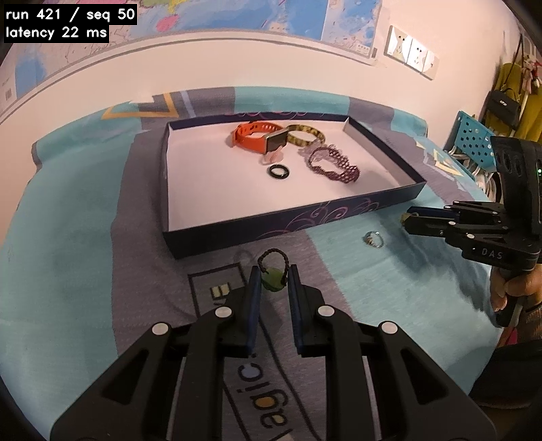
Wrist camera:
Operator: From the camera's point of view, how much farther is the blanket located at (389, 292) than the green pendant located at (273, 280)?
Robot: 2.1 cm
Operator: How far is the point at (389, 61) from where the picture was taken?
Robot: 34.1 cm
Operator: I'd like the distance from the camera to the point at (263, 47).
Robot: 27.3 cm
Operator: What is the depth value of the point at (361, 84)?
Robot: 38.0 cm
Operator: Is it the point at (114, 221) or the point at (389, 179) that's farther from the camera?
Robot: the point at (389, 179)
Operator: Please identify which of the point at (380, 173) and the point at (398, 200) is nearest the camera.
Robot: the point at (398, 200)
